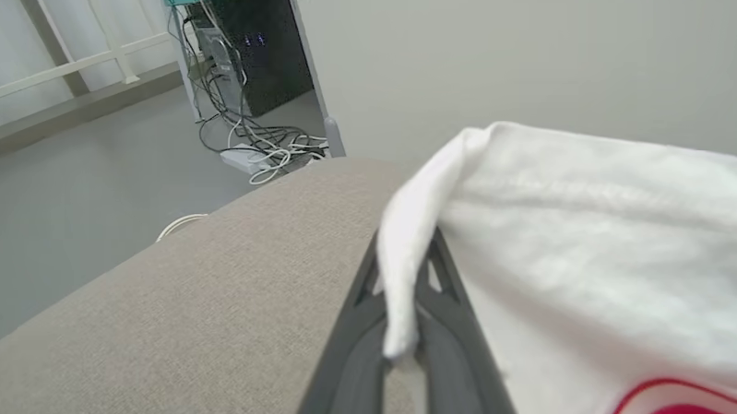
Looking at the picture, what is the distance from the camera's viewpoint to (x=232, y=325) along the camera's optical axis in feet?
1.121

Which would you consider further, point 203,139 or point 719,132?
point 203,139

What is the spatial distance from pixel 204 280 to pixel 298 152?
1.059 metres

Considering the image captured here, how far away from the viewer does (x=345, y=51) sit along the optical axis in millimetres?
839

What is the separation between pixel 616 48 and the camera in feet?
1.616

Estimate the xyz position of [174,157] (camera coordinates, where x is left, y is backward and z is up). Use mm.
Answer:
(684, -1649, 179)

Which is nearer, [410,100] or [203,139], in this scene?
[410,100]

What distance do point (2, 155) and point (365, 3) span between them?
1996mm

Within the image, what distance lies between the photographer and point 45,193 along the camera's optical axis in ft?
5.385

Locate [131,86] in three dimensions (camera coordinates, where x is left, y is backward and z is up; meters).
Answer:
(1.112, -2.154, 0.569)

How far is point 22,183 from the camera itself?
1752 mm

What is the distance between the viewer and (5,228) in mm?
1498

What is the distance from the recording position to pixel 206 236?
0.466 meters

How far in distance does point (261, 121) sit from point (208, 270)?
1437mm

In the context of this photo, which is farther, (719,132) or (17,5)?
(17,5)

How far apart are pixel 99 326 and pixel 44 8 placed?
214.4 centimetres

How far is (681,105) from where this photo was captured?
0.474 metres
